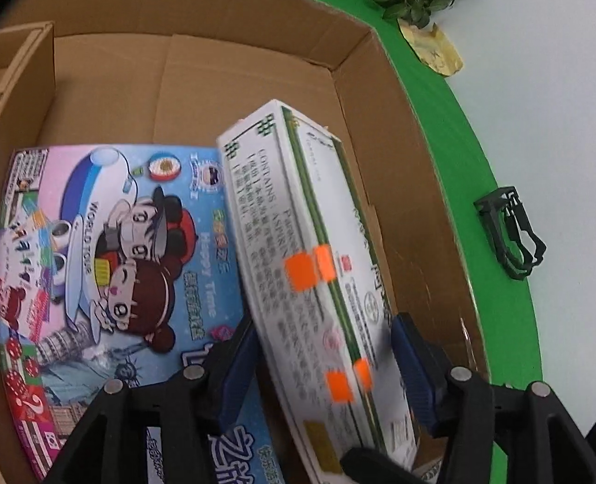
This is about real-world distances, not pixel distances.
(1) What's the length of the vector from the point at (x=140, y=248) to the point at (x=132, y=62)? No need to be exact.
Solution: 15 cm
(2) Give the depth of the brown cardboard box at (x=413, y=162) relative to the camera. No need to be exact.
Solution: 18 cm
